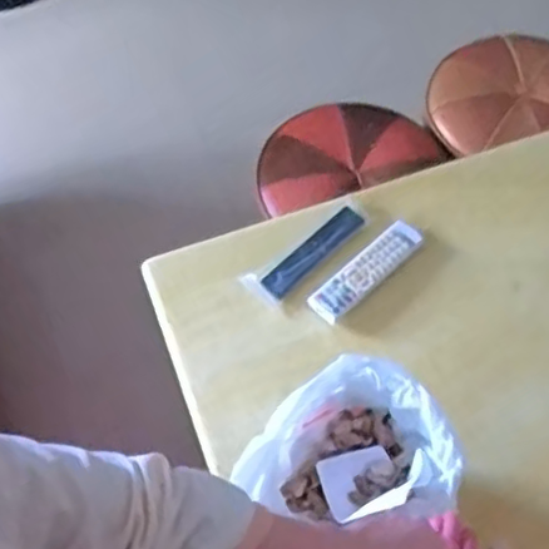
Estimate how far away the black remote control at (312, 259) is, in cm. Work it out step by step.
Edge pixels: (266, 293), (357, 211)
Actual size across the view ≈ 16.9 cm
Size in pixels = √((357 - 266)² + (293 - 211)²) = 122 px
Focal length ≈ 740 px
Depth = focal length × actual size / size in pixels = 740 × 16.9 / 122 = 102.5 cm
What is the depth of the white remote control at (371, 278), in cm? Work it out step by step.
Edge pixels: (316, 314), (417, 229)
Actual size across the view ≈ 18.0 cm
Size in pixels = √((417 - 316)² + (314 - 229)²) = 132 px
Depth = focal length × actual size / size in pixels = 740 × 18.0 / 132 = 100.9 cm
